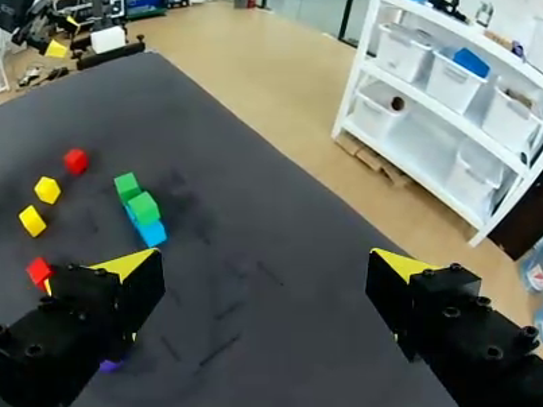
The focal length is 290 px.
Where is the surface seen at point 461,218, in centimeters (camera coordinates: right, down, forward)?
(114.0, 14.3, 145.5)

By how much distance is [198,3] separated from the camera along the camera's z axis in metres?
3.44

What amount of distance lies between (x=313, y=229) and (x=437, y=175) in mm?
1331

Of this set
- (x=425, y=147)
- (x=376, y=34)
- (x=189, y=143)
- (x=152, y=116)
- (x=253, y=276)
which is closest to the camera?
(x=253, y=276)

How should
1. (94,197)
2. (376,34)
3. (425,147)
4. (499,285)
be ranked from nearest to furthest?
(94,197)
(499,285)
(425,147)
(376,34)

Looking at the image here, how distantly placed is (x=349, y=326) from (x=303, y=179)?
25.8 centimetres

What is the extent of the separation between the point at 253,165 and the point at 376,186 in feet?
4.04

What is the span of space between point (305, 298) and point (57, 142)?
0.54 metres

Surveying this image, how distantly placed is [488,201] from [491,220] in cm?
20.2

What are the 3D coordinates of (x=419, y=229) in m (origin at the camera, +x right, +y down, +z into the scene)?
(0.786, 0.168, 1.384)

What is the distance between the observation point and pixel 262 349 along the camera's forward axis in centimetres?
31.0

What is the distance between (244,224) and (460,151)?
1355 mm

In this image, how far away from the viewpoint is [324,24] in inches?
122.93

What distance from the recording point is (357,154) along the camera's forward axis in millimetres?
1653

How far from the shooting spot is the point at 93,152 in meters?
0.46

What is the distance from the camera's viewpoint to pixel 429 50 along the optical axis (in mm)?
1058

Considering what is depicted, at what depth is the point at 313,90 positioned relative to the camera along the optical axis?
2.14 metres

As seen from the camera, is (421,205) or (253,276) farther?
(421,205)

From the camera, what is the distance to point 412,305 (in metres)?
0.08

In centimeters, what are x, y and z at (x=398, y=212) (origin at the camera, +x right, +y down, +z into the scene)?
(68.5, 6.7, 145.1)

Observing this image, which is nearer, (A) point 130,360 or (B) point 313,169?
(A) point 130,360

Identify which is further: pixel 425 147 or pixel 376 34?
pixel 376 34

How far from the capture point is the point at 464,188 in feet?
4.17
